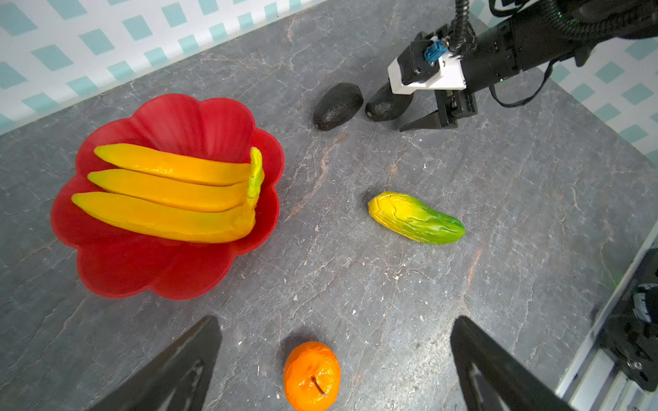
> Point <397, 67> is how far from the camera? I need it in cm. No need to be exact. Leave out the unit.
25
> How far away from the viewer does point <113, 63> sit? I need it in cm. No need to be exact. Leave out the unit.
39
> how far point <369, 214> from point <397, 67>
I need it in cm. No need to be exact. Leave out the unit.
17
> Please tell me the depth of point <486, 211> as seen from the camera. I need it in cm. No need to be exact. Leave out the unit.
36
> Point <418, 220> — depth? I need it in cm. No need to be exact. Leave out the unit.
30
